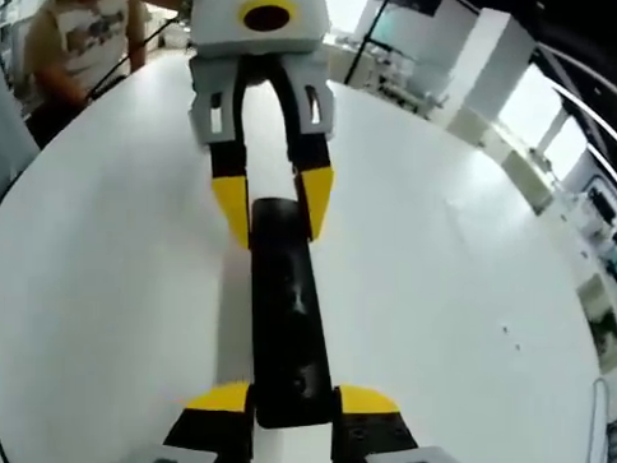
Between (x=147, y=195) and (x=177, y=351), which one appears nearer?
(x=177, y=351)

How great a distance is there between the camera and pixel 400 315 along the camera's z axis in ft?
0.735

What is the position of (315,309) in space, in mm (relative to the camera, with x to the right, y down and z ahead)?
(4, 39, 130)

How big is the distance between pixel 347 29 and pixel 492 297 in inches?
113.23

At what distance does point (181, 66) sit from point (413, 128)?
58.3 cm

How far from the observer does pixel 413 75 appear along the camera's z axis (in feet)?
7.905

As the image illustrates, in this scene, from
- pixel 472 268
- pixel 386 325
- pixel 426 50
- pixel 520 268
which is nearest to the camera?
pixel 386 325

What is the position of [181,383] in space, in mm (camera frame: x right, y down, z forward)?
(-77, 93, 133)

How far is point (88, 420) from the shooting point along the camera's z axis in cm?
8.9

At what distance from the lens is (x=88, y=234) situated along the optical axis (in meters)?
0.168

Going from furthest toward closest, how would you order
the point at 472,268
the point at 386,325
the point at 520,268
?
the point at 520,268, the point at 472,268, the point at 386,325

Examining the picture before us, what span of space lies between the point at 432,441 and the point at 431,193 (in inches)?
13.97

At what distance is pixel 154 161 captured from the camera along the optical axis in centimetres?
24.8

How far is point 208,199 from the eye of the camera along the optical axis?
0.236m

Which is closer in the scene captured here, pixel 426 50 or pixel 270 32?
pixel 270 32

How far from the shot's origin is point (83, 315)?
0.130 metres

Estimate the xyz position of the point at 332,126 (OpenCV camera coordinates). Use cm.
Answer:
(1.6, -6.7, 16.4)

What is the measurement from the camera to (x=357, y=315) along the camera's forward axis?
0.688 feet

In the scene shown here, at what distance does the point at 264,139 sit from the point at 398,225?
0.657 feet

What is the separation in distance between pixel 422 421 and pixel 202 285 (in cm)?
20.7

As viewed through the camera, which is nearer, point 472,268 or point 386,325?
point 386,325

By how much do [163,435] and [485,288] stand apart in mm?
379

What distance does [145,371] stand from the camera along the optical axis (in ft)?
0.419
